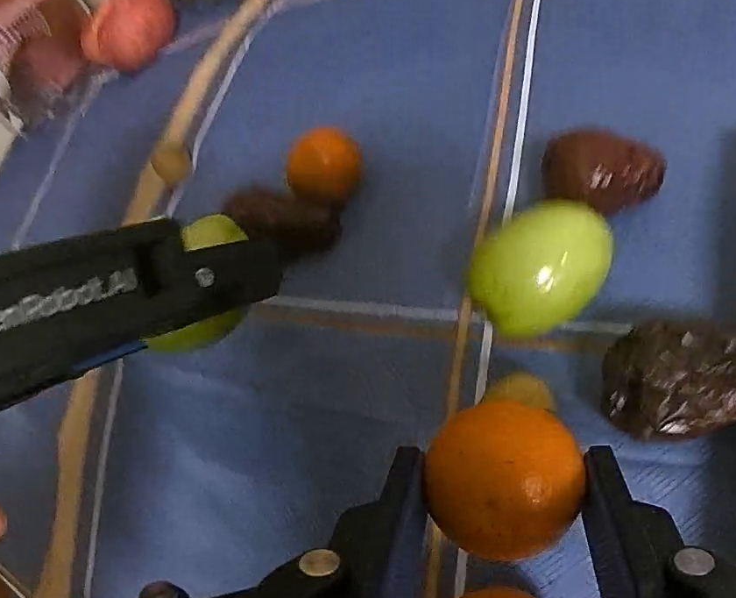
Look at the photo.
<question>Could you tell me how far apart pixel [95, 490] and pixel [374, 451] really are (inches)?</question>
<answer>about 6.8 inches</answer>
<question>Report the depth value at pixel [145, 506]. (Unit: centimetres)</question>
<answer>about 23.1 centimetres</answer>
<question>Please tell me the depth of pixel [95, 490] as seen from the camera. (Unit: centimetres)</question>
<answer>about 25.1 centimetres</answer>
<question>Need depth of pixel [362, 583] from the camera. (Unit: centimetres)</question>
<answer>about 7.3 centimetres</answer>
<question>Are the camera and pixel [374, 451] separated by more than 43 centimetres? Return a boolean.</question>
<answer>false</answer>
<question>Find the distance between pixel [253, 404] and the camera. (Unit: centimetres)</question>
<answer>about 22.2 centimetres</answer>
